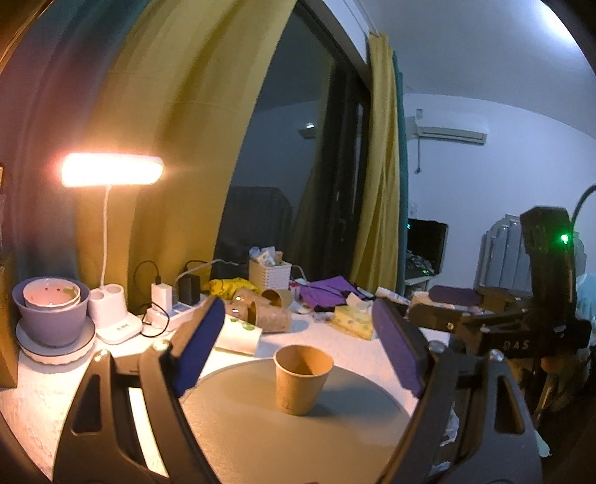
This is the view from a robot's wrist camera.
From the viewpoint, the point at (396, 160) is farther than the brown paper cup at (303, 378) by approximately 103.8 centimeters.
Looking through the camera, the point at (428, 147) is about 193.3 centimeters away.
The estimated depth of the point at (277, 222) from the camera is 109.1 centimeters.
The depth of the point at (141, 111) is 29.3 centimeters.
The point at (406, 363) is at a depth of 7.4 centimeters.
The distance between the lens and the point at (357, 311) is 53.3 centimeters.
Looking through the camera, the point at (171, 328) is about 38.5 centimeters away.
